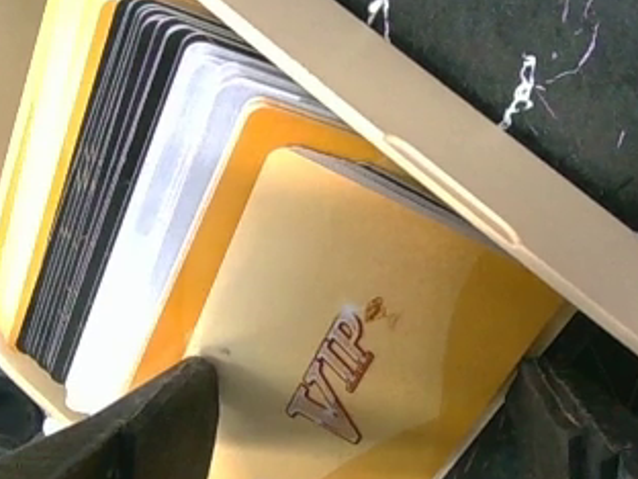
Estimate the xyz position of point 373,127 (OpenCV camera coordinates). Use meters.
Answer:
(0.008, -0.016, 0.117)

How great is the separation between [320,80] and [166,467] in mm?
59

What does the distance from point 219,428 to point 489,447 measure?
0.185ft

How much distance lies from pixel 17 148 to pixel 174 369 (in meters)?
0.06

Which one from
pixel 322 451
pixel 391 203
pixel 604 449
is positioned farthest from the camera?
pixel 322 451

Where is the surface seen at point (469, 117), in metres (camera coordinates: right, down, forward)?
(0.027, -0.022, 0.144)

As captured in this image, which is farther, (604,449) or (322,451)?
(322,451)

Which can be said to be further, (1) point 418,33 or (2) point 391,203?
(1) point 418,33

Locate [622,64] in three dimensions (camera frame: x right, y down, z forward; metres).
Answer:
(0.054, -0.031, 0.139)

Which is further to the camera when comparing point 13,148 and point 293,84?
point 13,148

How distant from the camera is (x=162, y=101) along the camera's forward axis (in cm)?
14.1

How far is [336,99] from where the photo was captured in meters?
0.12

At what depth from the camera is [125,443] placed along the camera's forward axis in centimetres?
10.0

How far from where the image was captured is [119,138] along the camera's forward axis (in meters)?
0.15

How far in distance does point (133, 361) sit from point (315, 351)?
39 millimetres

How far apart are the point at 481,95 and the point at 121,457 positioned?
0.10 meters

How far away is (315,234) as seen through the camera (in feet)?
0.45

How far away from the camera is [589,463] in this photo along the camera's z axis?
91 mm

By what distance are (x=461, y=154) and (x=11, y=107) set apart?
9.3 centimetres

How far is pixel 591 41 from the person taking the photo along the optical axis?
14.1 cm

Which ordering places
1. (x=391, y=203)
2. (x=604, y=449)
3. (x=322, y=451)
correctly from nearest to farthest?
(x=604, y=449)
(x=391, y=203)
(x=322, y=451)

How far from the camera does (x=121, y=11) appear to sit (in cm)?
13.9

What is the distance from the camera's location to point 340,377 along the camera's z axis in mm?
149
